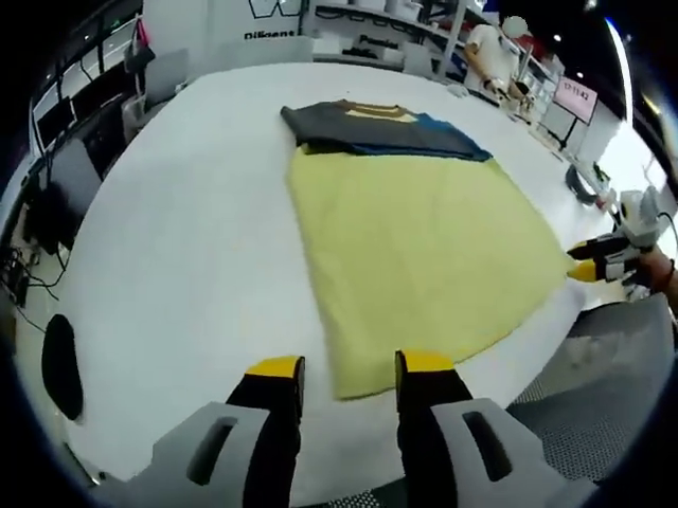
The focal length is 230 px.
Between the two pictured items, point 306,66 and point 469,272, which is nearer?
point 469,272

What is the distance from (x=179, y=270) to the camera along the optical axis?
0.142 metres

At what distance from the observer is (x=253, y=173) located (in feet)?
0.701

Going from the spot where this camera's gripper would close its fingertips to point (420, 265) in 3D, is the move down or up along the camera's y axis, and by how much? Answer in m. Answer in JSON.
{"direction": "up", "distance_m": 0.042}

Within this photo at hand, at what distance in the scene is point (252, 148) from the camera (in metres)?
0.241

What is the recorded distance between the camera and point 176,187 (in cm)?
19.1

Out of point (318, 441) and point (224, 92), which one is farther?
point (224, 92)

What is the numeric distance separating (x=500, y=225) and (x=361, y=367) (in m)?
0.230

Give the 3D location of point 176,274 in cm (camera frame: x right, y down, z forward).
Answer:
(-13.1, 1.6, 14.0)

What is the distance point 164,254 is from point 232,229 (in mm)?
68

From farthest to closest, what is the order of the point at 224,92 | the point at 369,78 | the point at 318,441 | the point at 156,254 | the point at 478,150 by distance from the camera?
the point at 369,78, the point at 224,92, the point at 478,150, the point at 156,254, the point at 318,441

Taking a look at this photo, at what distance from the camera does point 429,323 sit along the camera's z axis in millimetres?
148

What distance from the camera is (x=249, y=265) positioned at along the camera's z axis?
0.508ft

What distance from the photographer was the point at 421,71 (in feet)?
5.027

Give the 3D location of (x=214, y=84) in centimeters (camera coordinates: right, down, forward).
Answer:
(-41.5, -54.4, 47.1)

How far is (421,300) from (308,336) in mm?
84

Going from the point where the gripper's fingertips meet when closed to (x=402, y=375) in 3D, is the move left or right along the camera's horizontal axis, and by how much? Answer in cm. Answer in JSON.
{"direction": "right", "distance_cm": 2.8}

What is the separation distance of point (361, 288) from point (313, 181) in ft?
0.389

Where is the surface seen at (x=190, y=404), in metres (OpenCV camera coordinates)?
(-0.097, 0.095, 0.092)

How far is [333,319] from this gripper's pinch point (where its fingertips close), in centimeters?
2.0

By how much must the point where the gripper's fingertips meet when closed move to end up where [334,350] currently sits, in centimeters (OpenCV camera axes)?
(-0.4, 0.9, 0.6)

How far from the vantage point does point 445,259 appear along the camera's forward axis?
181mm

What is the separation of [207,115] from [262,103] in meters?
0.111

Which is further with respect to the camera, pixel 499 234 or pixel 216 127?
pixel 216 127

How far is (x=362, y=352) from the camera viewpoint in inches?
5.18

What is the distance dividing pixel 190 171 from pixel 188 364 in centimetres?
21.3

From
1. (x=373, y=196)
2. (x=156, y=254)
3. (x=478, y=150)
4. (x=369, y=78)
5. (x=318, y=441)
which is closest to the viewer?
(x=318, y=441)
